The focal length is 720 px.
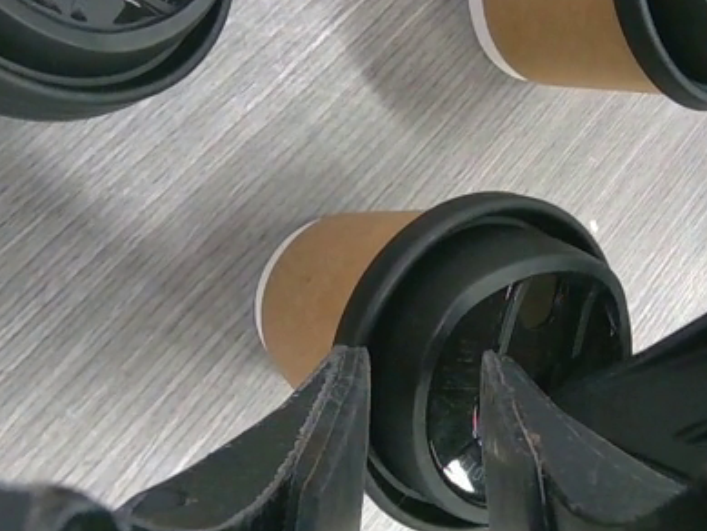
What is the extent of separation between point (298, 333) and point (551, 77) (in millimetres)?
134

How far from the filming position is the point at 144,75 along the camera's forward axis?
0.192 m

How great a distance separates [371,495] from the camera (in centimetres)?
16.7

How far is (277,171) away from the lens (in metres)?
0.243

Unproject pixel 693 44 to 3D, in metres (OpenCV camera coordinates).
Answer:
(0.095, -0.062, 0.190)

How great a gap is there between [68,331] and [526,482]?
6.86 inches

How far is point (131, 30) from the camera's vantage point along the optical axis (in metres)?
0.171

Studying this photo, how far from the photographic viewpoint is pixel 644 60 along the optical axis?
195 millimetres

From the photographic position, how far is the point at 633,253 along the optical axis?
1.087ft

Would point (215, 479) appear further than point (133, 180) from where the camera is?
No

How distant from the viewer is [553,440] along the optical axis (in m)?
0.091

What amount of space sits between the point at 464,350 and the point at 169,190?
0.114 m

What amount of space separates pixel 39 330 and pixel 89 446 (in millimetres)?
40

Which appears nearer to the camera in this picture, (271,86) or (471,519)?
(471,519)

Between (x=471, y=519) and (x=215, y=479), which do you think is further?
(x=471, y=519)

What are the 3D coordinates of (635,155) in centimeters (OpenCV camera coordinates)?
(13.2, -5.2, 32.3)

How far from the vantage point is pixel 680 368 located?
0.156m
